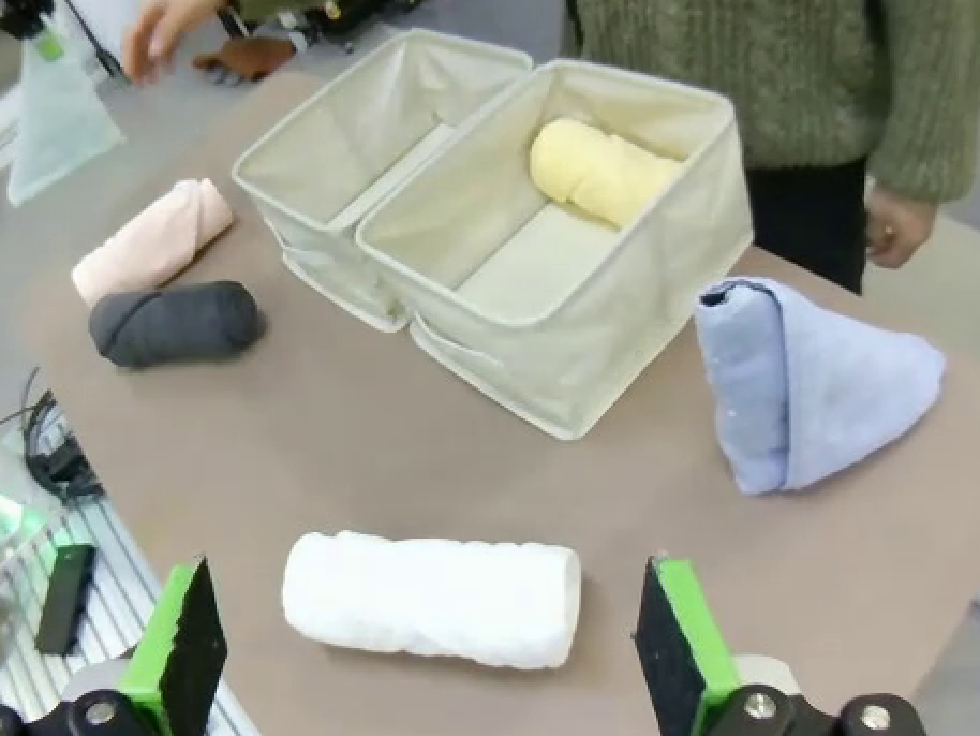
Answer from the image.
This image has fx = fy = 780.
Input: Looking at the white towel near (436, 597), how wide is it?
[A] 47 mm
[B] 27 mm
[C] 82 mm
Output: C
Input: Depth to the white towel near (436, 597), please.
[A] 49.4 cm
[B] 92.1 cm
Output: A
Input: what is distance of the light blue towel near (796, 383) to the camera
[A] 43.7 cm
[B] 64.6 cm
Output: A
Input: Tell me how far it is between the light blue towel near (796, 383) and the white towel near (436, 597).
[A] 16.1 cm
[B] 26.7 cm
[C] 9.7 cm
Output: B
